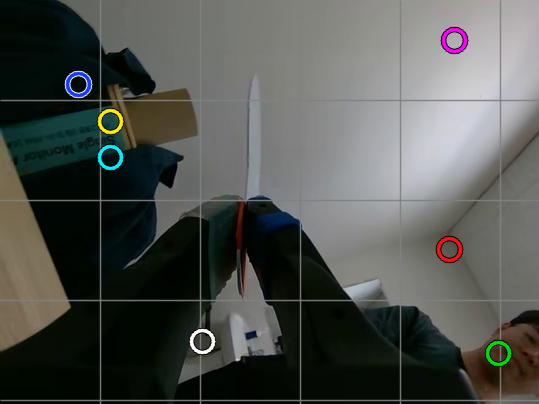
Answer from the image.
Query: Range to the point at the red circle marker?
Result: approximately 94.9 inches
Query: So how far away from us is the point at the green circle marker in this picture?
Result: approximately 33.4 inches
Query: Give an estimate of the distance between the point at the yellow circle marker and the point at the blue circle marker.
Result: approximately 2.3 inches
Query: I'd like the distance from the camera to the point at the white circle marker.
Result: approximately 88.7 inches
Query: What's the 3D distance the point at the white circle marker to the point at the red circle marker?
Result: approximately 74.3 inches
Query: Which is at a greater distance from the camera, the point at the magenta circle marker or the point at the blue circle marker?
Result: the point at the magenta circle marker
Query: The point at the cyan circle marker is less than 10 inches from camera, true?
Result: no
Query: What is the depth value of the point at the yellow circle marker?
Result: approximately 18.1 inches
